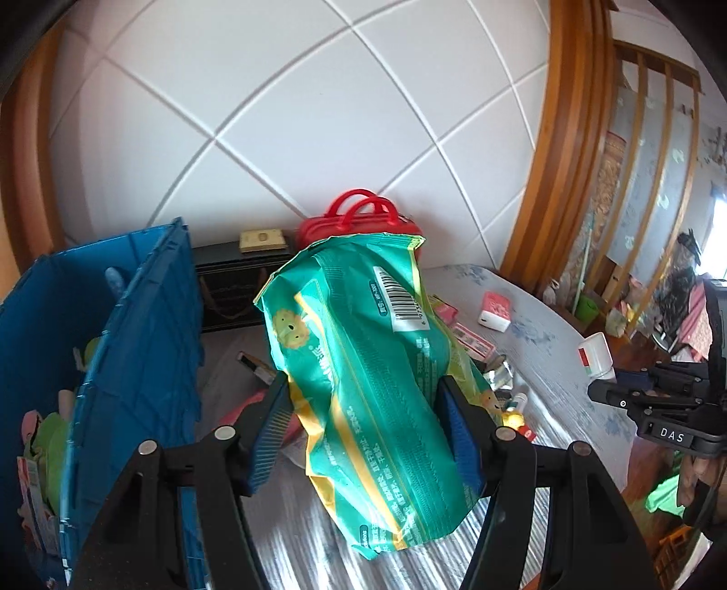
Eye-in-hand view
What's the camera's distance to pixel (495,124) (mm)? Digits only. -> 709
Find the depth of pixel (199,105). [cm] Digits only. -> 40.6
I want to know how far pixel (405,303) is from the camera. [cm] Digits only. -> 12.1
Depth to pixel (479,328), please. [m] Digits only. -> 0.732
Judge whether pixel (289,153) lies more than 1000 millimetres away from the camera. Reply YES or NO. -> NO
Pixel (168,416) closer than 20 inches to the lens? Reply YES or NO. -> YES
